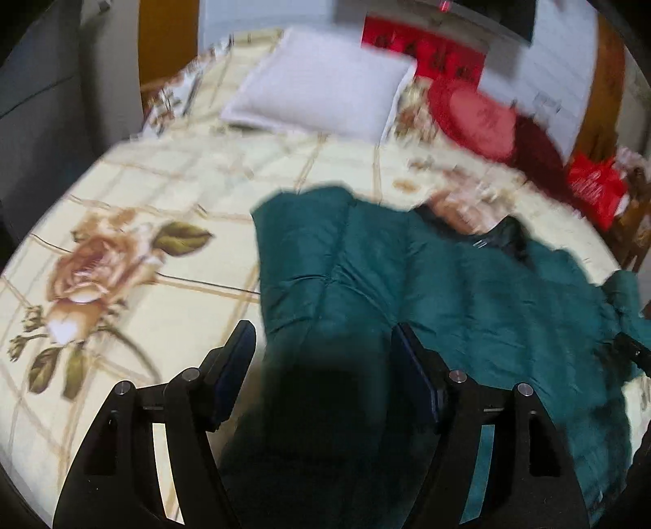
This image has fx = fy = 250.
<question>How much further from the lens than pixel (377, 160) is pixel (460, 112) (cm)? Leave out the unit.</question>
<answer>25.4</answer>
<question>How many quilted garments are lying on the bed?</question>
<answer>There is one quilted garment on the bed.</answer>
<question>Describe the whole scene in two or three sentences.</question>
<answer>A bed with a cream, rose-patterned sheet has a teal quilted garment spread across it, with pillows and red items further back. Black gripper parts reach into the bottom of the view. A pale wall stands behind the bed.</answer>
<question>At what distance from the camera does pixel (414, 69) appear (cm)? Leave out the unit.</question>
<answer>52.8</answer>
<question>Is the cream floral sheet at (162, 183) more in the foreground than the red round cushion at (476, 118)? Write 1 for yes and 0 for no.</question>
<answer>1</answer>
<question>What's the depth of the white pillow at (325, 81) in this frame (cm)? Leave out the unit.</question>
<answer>46.3</answer>
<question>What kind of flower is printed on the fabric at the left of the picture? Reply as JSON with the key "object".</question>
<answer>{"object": "rose"}</answer>
